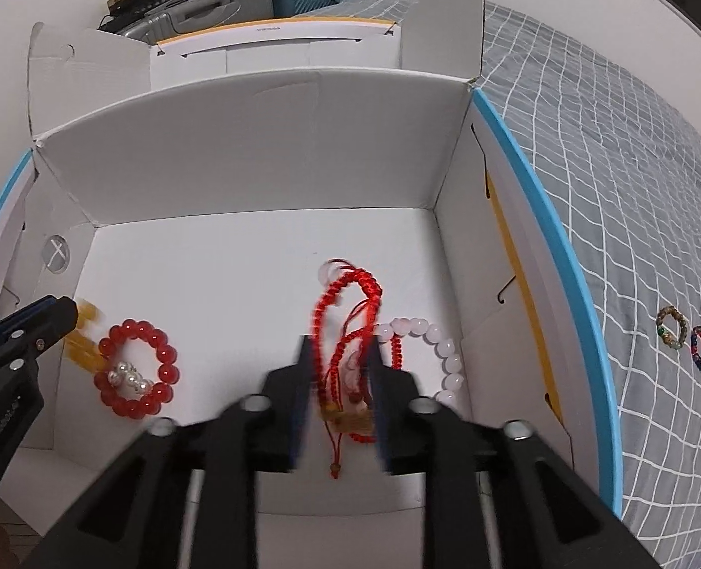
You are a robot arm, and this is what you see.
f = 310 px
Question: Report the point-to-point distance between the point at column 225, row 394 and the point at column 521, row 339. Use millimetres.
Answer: 173 mm

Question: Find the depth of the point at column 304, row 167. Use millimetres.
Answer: 206 mm

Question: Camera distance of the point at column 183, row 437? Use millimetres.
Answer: 61 mm

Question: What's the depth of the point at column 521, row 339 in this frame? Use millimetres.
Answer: 126 mm

